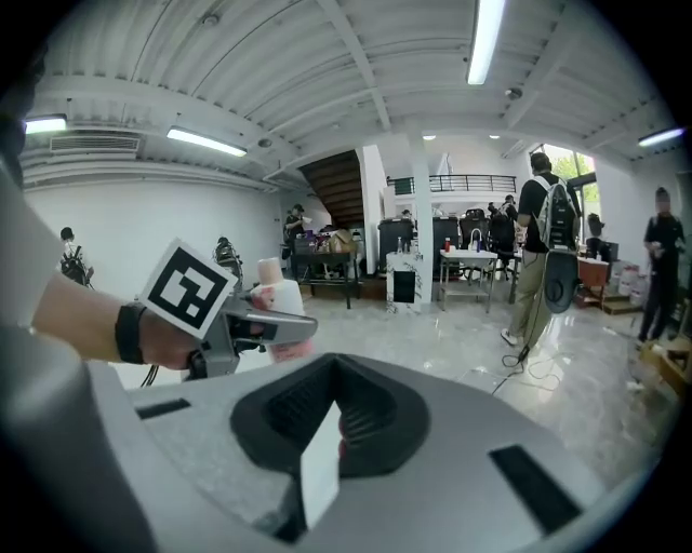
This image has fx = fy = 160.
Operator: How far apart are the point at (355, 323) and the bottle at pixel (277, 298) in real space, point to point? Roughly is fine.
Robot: 2.0 m.
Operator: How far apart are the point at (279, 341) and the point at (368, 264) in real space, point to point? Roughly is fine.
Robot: 2.9 m.
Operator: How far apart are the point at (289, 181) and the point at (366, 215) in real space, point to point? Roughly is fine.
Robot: 2.3 m.
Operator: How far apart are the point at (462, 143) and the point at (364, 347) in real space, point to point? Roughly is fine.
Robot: 9.2 m.
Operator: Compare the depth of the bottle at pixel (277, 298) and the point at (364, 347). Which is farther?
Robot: The point at (364, 347).
